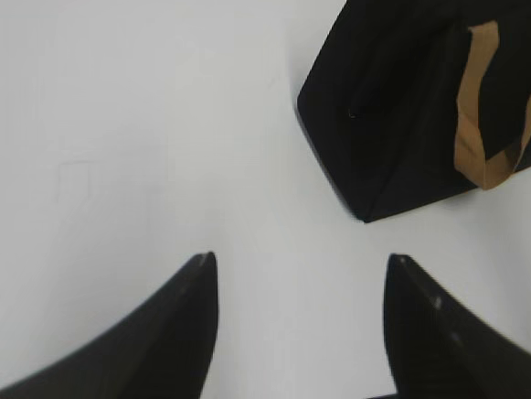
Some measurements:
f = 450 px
Aiming the tool tip at the black bag seen at (441, 64) without moving forward requires 3.9 in right and 1.1 in up.
The fingertips would draw even with the black bag seen at (441, 64) after a forward move of 8.6 in.
